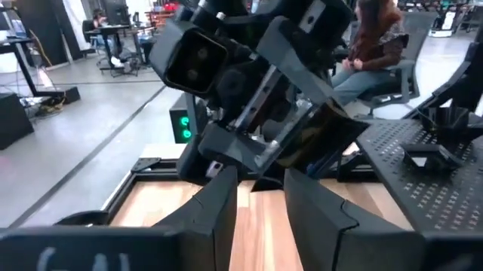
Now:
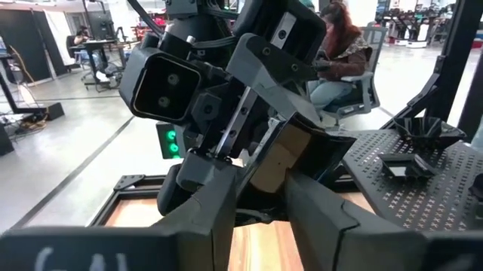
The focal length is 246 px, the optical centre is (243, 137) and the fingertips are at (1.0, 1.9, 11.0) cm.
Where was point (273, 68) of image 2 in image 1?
[300, 52]
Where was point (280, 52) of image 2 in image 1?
[307, 36]
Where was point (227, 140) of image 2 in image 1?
[247, 115]
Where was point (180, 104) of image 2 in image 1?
[206, 78]
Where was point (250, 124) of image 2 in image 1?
[269, 102]
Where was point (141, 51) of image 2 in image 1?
[175, 24]
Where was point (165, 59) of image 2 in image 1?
[198, 33]
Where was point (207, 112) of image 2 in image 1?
[231, 88]
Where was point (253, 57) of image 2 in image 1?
[283, 40]
